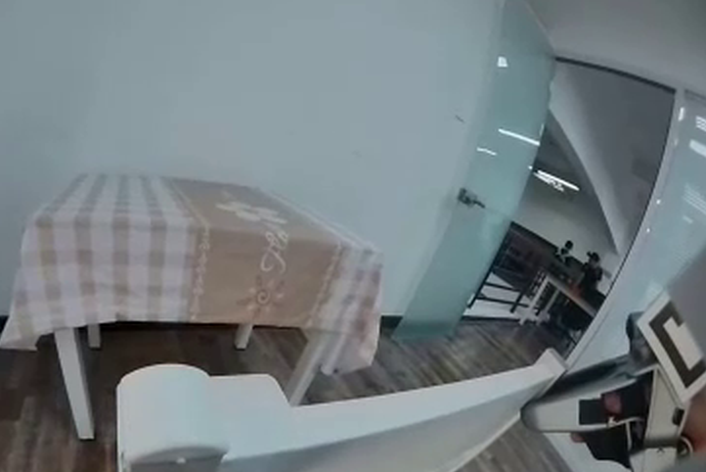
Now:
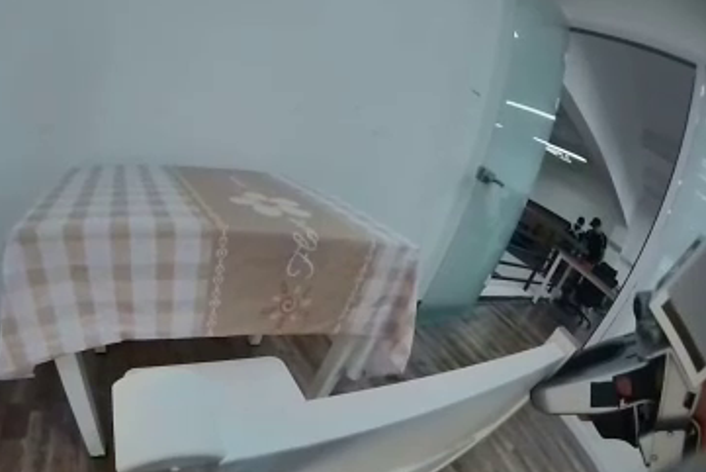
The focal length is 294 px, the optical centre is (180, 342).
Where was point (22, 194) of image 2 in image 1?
[33, 194]
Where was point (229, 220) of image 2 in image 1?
[213, 220]
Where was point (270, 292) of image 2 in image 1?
[247, 284]
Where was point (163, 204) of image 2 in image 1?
[158, 206]
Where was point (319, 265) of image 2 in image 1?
[290, 262]
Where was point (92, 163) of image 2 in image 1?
[99, 171]
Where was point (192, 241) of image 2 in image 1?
[180, 235]
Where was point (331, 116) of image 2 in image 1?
[318, 138]
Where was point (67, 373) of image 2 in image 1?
[65, 349]
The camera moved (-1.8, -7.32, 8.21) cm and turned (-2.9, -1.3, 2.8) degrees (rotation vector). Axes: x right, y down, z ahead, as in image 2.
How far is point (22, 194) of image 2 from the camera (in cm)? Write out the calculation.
In image 1: (33, 194)
Lens distortion: too large to triangulate
Estimated depth ≈ 89.5 cm
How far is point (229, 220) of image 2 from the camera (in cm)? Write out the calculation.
In image 1: (213, 220)
Lens distortion: small
With the camera's turn undone = (213, 220) rotated by (2.9, 1.3, -2.8) degrees = (214, 200)
Parallax in y = 200 − 220 = -20 px
Pixels from centre = 200 − 342 = -142 px
Depth = (focal length × move down − pixels from centre × move ahead) / parallax = (294 × (-7.32) − (-142) × 8.21) / (-20) = (-2152.08 − (-1165.82)) / (-20) = -986.26 / (-20) = 49.3 cm
